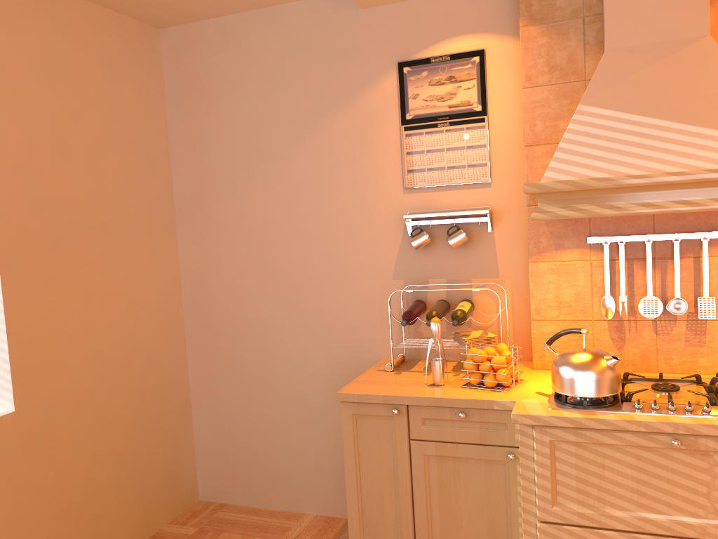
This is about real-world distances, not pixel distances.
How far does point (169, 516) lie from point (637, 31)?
3.22 metres

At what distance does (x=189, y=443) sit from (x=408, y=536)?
157 cm

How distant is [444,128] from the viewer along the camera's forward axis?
2.93 metres

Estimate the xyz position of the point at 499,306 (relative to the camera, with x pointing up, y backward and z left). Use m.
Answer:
(-0.16, -2.67, -0.60)

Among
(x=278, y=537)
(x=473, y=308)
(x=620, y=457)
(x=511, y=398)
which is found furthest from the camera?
(x=278, y=537)

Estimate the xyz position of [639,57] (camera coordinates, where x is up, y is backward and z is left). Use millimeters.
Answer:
(764, -2238, -1011)

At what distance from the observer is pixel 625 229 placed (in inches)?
101

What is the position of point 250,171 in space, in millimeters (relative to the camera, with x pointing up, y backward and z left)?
(523, -3326, 579)

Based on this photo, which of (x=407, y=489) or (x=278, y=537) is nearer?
(x=407, y=489)

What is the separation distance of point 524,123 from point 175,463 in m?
2.56

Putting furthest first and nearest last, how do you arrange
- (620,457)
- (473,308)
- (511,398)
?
(473,308) → (511,398) → (620,457)

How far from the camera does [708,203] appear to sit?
1.98m

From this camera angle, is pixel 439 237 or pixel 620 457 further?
pixel 439 237

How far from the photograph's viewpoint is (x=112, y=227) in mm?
3064

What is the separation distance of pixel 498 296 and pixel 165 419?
1.94m

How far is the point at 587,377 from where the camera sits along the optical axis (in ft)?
7.09

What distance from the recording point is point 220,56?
3.32 m

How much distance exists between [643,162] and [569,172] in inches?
9.3

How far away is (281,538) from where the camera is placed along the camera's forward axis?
124 inches

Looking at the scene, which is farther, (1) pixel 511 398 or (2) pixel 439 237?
(2) pixel 439 237

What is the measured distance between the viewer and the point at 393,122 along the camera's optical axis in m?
3.02

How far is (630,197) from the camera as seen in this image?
2.08 meters

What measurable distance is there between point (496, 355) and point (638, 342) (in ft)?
1.99
